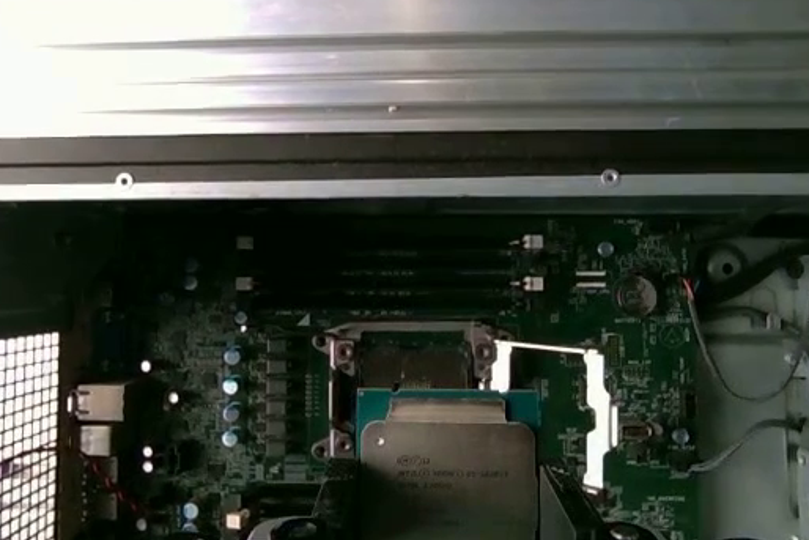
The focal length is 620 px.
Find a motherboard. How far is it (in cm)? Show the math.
Position in the image: (263, 318)
Edge pixels: (102, 374), (693, 386)
Size in the image = √((693 − 102)² + (386 − 374)²) = 591 px
Physical size ≈ 30.0 cm
Distance from the camera = focal length × physical size ÷ size in the image = 620 × 30.0 ÷ 591 = 31.5 cm
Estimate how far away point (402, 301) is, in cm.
31.9
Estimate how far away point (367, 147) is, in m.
0.17
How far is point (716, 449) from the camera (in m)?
0.33
